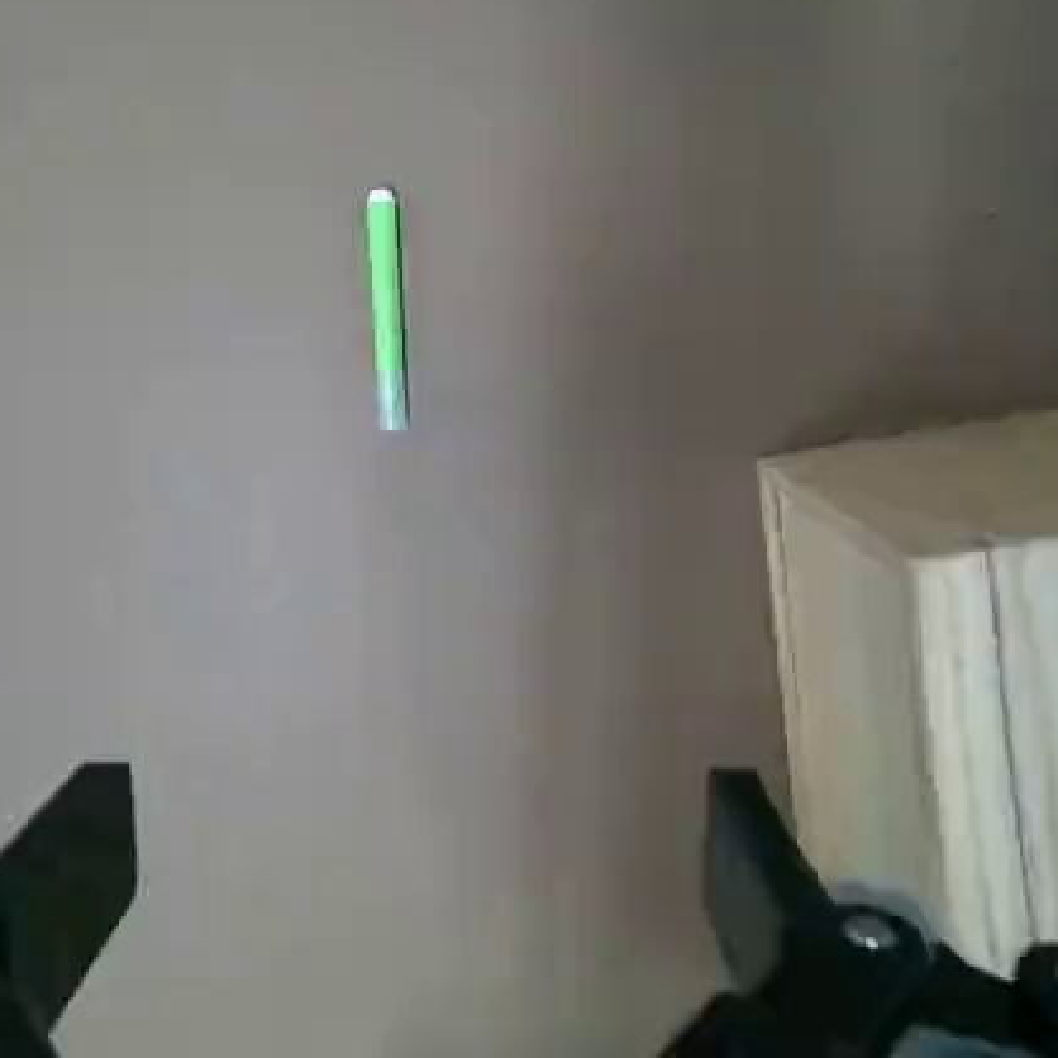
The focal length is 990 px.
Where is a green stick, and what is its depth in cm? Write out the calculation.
Location: (385, 310)
Endpoints: (381, 188), (394, 430)
Apparent size = √((394 − 381)² + (430 − 188)²) = 242 px
Real size ≈ 13.6 cm
Depth = focal length × real size / apparent size = 990 × 13.6 / 242 = 55.6 cm
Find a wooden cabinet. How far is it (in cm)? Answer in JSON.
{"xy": [1044, 654], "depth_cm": 37.2}
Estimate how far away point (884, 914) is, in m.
0.100
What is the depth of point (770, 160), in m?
0.543
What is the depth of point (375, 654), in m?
0.593
